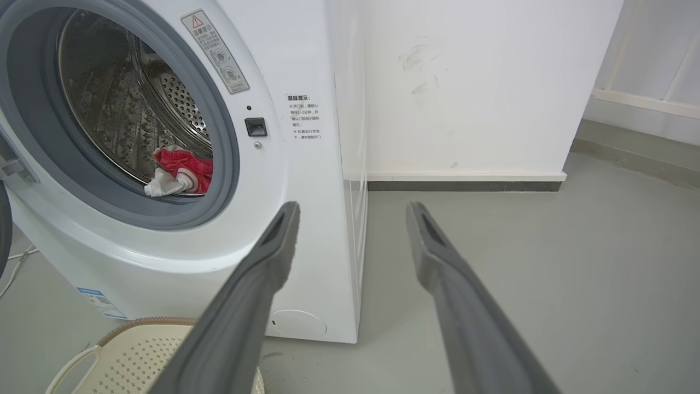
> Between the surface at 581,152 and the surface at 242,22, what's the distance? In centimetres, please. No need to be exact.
143 centimetres.
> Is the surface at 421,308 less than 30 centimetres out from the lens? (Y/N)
N.
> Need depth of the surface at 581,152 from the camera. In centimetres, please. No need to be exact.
113 centimetres.
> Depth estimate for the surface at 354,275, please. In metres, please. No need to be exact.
0.47 metres.
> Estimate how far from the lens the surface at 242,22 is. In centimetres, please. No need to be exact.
23 centimetres.
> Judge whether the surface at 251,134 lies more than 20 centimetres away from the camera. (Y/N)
Y.
